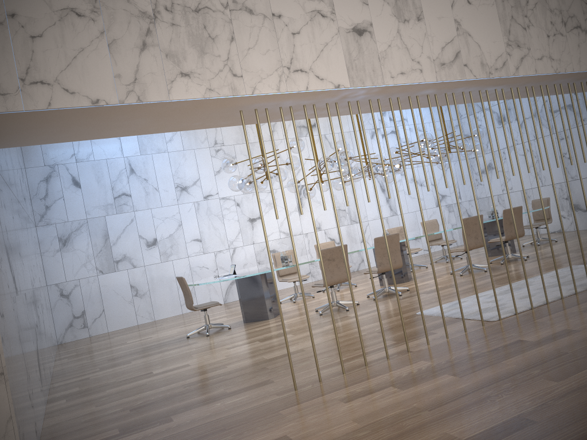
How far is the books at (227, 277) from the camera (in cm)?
813.5
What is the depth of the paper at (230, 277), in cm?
803.3
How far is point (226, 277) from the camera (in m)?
8.240
